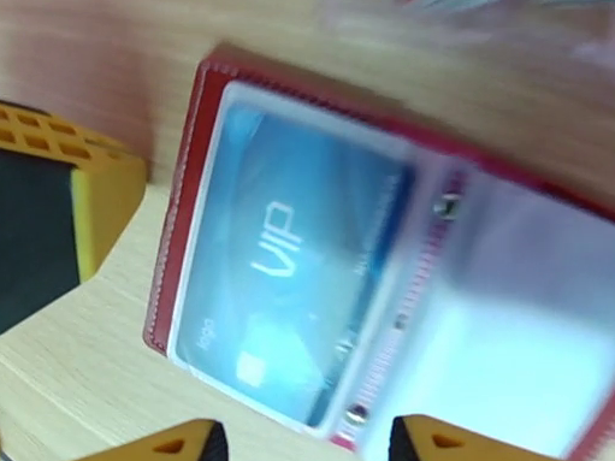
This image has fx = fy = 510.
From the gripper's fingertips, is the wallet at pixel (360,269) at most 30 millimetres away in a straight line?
no

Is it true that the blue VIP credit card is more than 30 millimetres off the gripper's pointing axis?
no

